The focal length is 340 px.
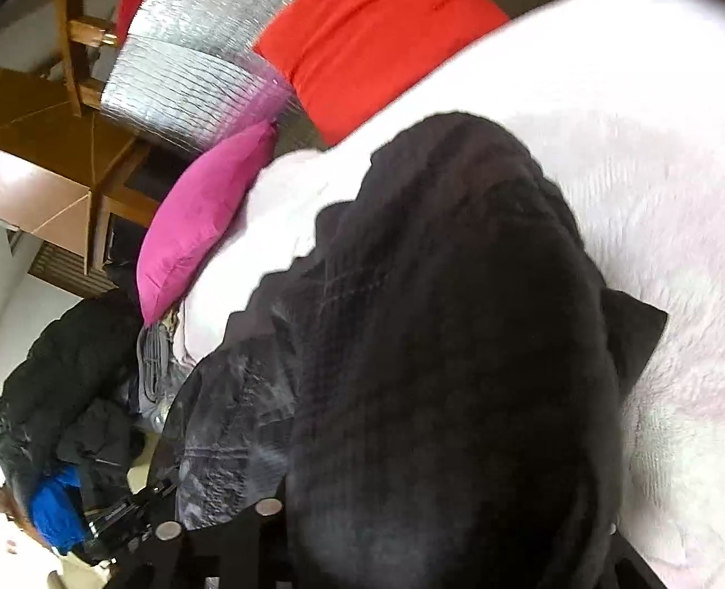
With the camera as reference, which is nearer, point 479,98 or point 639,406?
point 639,406

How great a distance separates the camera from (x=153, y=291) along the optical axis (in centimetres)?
58.8

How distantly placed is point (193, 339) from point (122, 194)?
1.612 feet

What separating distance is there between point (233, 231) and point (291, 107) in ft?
1.46

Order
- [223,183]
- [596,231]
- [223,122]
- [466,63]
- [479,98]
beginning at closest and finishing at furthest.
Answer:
[596,231], [479,98], [466,63], [223,183], [223,122]

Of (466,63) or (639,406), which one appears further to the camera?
(466,63)

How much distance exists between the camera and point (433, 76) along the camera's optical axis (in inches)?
15.10

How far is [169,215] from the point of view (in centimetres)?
55.5

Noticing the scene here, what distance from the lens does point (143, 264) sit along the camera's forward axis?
1.956 ft

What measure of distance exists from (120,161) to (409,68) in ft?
2.67

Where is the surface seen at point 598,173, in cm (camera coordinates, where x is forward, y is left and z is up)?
(16.9, -14.5, 8.4)

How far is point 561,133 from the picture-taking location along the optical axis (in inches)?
7.30

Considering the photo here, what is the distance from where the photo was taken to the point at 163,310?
2.143 ft

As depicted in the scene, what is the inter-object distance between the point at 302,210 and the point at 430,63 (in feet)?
0.98

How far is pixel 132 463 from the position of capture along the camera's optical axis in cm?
61.0

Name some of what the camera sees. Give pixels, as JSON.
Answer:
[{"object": "clothes", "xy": [429, 348]}]

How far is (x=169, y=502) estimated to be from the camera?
0.937ft

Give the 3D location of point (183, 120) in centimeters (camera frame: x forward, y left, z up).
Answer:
(76.2, 49.0, 50.1)
